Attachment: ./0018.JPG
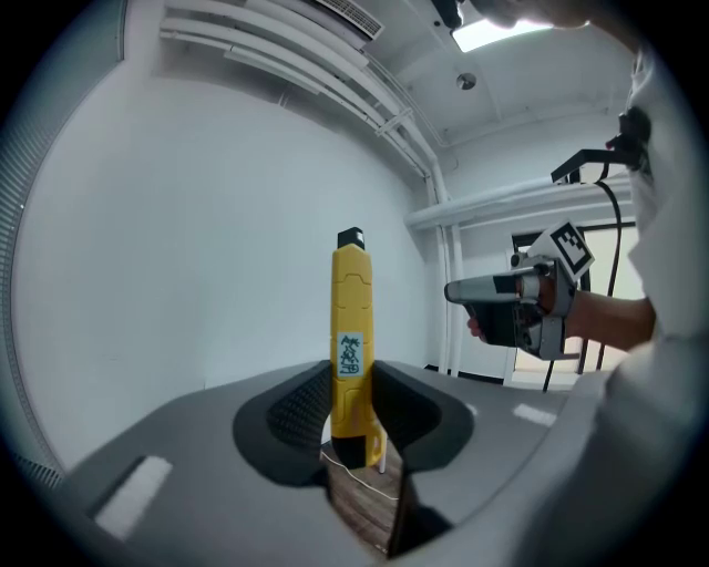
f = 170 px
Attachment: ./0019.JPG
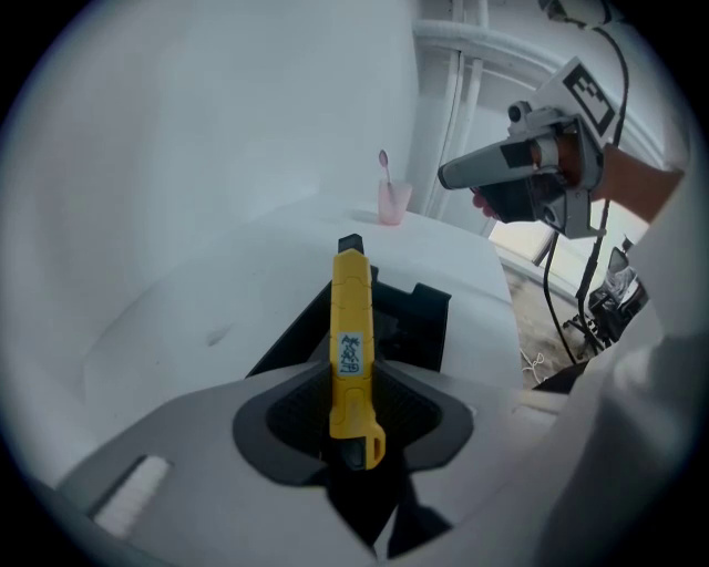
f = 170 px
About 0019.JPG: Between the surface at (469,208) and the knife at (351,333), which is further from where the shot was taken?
the surface at (469,208)

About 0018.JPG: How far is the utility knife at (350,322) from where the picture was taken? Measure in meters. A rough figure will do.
about 0.1 metres

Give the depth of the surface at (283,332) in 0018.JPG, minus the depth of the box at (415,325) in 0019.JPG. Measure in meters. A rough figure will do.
0.6 metres

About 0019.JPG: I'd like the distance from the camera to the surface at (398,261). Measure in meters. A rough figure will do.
about 0.3 metres

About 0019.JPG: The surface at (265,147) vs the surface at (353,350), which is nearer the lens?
the surface at (353,350)

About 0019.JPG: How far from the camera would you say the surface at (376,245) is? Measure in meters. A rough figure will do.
about 0.3 metres

